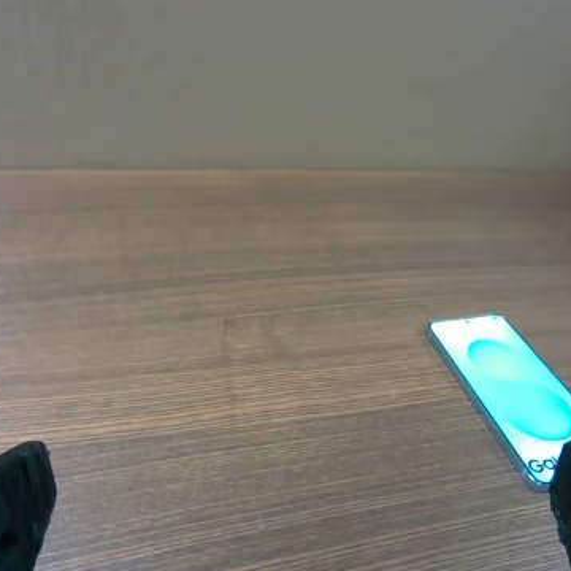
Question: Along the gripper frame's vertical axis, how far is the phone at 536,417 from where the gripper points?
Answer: 148 mm down

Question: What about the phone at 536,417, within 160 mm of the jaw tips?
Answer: nope

